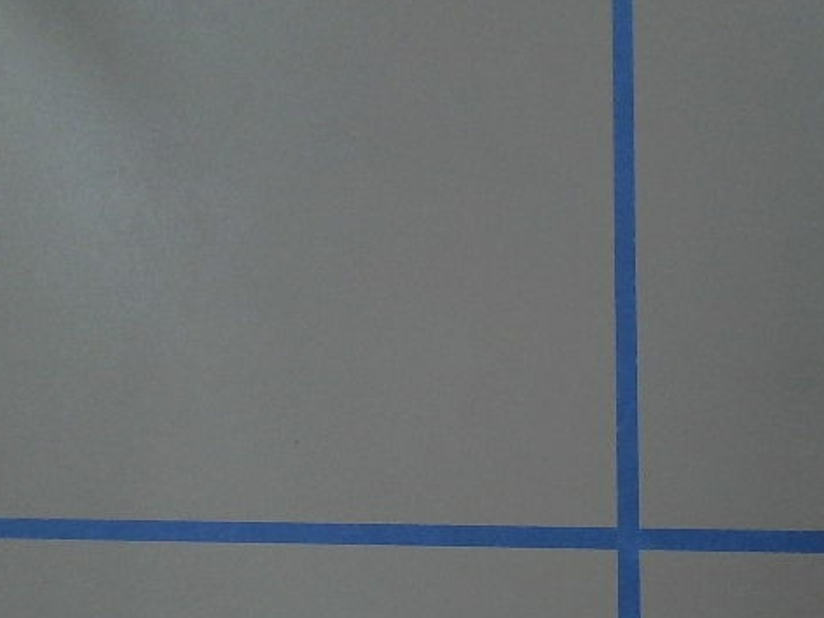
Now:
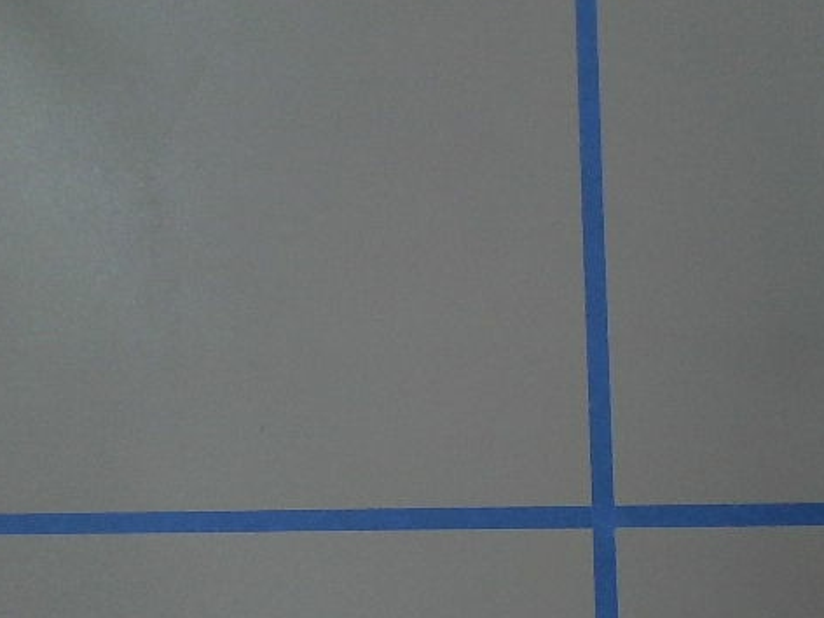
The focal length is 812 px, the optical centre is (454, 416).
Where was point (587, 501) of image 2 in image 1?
[613, 523]
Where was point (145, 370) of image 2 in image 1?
[183, 382]
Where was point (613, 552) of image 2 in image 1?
[638, 574]
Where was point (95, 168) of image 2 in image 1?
[139, 184]
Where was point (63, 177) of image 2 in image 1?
[108, 191]
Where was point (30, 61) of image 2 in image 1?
[78, 78]
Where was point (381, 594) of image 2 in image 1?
[408, 608]
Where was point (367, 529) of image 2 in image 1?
[396, 544]
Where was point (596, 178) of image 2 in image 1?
[628, 209]
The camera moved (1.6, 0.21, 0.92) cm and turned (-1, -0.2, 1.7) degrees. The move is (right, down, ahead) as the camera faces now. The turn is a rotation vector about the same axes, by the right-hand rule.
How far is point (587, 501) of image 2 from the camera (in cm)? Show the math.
In image 1: (613, 523)
Lens distortion: small
Corrected for the turn = (613, 523) rotated by (1, 0.2, -1.7) degrees = (618, 504)
Shift in x = 618 - 587 = 31 px
Pixels from centre = 618 - 454 = 164 px
Depth = (focal length × move right - pixels from centre × move ahead) / shift = (812 × 1.6 - 164 × 0.92) / 31 = (1299.2 - 150.88) / 31 = 1148.32 / 31 = 37.0 cm
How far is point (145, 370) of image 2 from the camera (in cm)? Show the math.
In image 1: (183, 382)
Lens distortion: small
Corrected for the turn = (183, 382) rotated by (1, 0.2, -1.7) degrees = (185, 376)
Shift in x = 185 - 145 = 40 px
Pixels from centre = 185 - 454 = -269 px
Depth = (focal length × move right - pixels from centre × move ahead) / shift = (812 × 1.6 - (-269) × 0.92) / 40 = (1299.2 - (-247.48)) / 40 = 1546.68 / 40 = 38.7 cm
